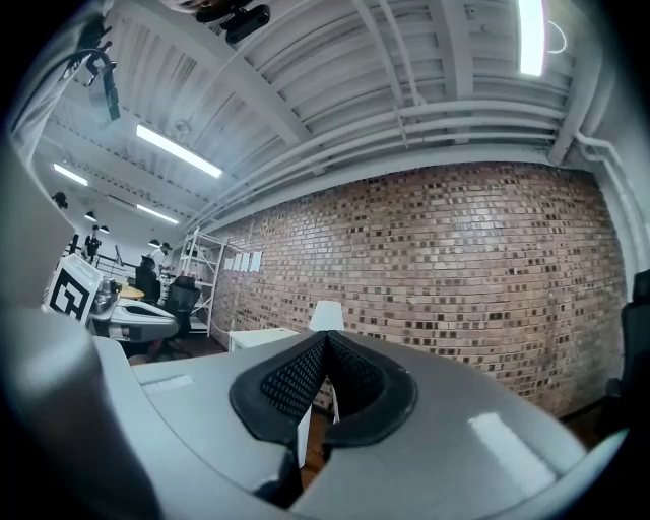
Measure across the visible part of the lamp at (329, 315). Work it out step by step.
True size ≈ 17.8 cm
Endpoints: (312, 315), (342, 315)
Size in the image = 342 - 312 = 30 px
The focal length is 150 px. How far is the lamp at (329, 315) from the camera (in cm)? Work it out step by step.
Depth = focal length * true size / size in the image = 150 * 17.8 / 30 = 89.0 cm
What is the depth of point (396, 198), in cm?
129.1
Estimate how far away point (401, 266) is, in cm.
112.1
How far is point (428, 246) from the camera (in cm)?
105.7
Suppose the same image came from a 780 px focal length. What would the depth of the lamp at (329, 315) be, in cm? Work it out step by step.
Depth = focal length * true size / size in the image = 780 * 17.8 / 30 = 462.8 cm
